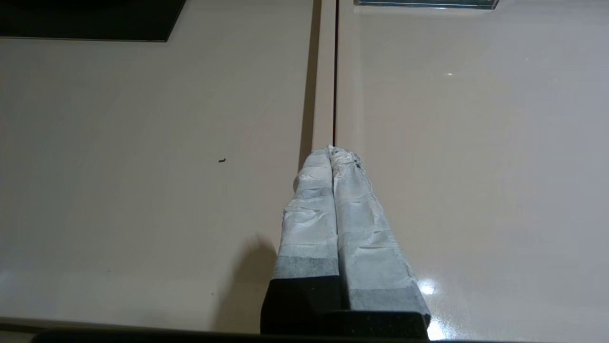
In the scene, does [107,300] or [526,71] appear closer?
[107,300]

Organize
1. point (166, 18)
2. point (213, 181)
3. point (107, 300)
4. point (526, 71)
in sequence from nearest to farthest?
1. point (107, 300)
2. point (213, 181)
3. point (526, 71)
4. point (166, 18)

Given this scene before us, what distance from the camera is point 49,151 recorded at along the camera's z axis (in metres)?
0.26

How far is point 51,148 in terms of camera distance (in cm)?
26.1

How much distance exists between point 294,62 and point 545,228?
0.25m

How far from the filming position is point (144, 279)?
0.20m

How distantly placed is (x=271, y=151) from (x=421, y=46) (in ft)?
0.63

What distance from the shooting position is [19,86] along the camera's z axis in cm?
29.9

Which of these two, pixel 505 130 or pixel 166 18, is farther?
pixel 166 18

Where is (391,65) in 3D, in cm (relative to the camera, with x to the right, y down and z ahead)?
(8.4, -10.4, 29.8)

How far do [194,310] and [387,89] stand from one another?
238mm

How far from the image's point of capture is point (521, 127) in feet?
0.84

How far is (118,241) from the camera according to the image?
0.22 meters

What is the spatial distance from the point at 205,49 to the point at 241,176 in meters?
0.16

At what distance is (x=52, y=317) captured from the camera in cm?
19.4

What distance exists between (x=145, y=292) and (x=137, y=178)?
0.299 feet

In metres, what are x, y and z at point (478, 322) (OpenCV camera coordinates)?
(0.105, 0.091, 0.184)

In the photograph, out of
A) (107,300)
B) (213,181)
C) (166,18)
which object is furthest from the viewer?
(166,18)

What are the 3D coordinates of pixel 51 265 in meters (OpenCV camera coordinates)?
(-0.178, 0.065, 0.211)

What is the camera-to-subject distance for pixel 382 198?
9.00 inches

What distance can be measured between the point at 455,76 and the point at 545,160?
4.20 inches

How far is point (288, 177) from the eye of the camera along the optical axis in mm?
240
